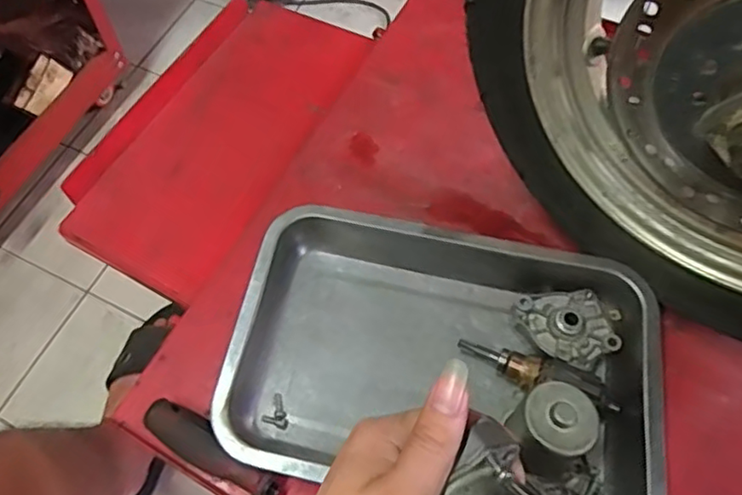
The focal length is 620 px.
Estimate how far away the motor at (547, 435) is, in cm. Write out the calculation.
Edges: (552, 381), (552, 478)
Physical size ≈ 6.8 cm
Size in pixels = 478 - 381 = 97 px
Depth = focal length * physical size / size in pixels = 620 * 6.8 / 97 = 43.5 cm
